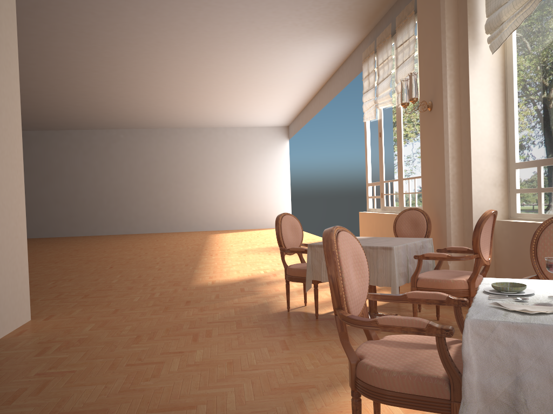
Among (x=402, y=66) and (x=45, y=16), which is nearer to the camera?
(x=402, y=66)

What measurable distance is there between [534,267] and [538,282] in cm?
57

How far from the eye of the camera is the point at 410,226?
478 cm

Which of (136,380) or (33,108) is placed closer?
(136,380)

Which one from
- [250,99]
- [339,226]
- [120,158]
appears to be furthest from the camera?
[120,158]

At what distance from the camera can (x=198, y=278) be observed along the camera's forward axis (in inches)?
265

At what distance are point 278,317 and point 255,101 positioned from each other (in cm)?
1057

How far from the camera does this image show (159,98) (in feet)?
43.4

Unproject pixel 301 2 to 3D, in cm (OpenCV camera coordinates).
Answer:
(37, -314, 715)

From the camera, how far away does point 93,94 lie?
40.7 ft

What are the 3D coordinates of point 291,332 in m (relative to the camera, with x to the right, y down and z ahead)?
(0.12, 0.95, 3.78)

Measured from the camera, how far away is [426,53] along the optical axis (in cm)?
489

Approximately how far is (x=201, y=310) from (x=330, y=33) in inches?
231

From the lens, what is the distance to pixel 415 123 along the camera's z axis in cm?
647

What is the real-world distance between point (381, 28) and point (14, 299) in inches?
263

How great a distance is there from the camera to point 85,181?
59.2 ft

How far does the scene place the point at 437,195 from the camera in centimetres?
476

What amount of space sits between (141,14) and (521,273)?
6.41 metres

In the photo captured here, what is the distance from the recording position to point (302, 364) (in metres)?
3.04

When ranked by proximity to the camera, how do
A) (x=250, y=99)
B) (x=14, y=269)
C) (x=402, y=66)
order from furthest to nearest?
1. (x=250, y=99)
2. (x=402, y=66)
3. (x=14, y=269)

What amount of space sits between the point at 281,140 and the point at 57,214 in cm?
894

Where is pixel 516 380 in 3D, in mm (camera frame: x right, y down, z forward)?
(674, 471, 1344)

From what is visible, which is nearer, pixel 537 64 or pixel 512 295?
pixel 512 295
